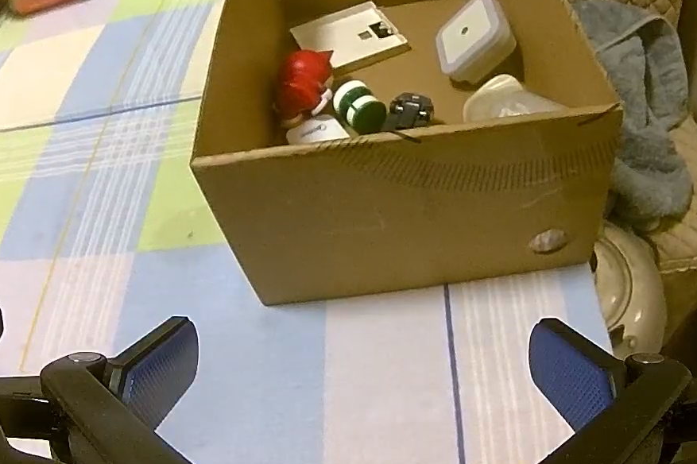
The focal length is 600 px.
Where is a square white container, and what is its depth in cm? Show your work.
Pixel: (474, 44)
Endpoints: (444, 74), (504, 13)
Size in the image = sqrt((504 - 444)**2 + (74 - 13)**2) = 86 px
True size ~ 6.9 cm
Distance from the camera = focal length * true size / size in the image = 600 * 6.9 / 86 = 48.1 cm
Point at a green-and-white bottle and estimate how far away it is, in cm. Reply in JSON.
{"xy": [358, 107], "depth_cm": 44.0}
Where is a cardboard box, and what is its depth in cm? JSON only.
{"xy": [406, 206], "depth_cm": 30.3}
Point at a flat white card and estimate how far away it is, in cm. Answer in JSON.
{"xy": [350, 33], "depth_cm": 55.3}
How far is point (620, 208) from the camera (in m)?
0.732
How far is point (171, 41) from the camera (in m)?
0.606
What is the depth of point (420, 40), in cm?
53.7
